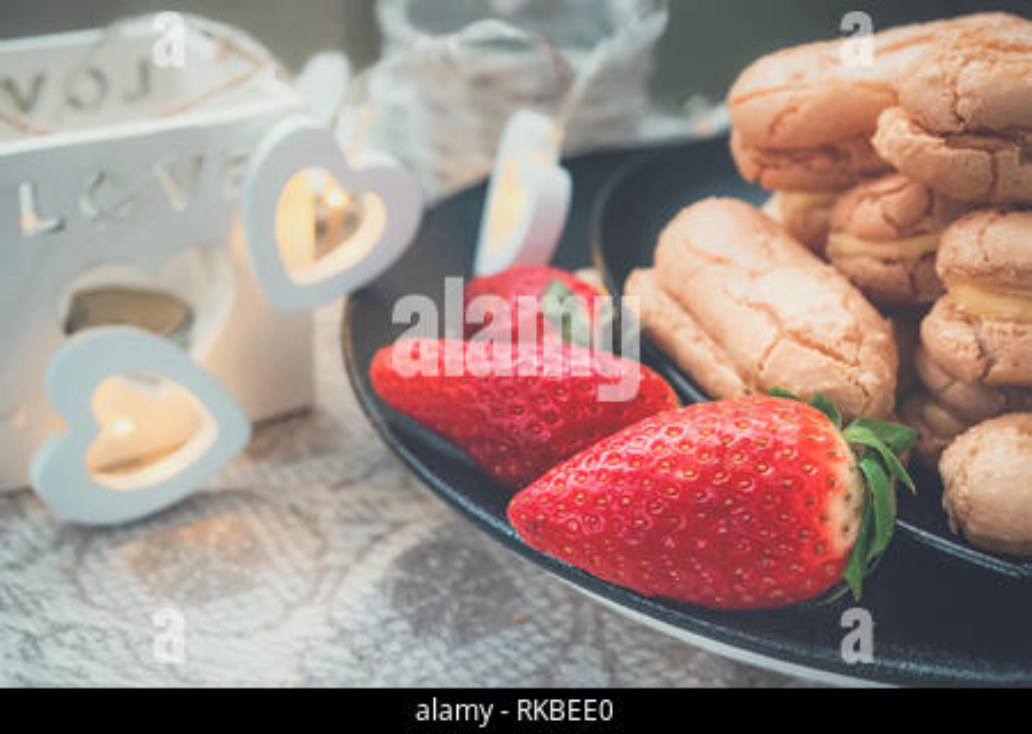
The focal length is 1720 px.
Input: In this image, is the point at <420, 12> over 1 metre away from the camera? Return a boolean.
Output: False
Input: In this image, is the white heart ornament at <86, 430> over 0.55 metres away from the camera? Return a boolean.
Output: False
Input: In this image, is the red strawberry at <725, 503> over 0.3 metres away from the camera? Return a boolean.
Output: False
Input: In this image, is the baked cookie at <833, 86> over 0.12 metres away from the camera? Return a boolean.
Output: True
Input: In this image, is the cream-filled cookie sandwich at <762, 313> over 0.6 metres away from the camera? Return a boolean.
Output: False
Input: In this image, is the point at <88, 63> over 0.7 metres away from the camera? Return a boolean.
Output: False
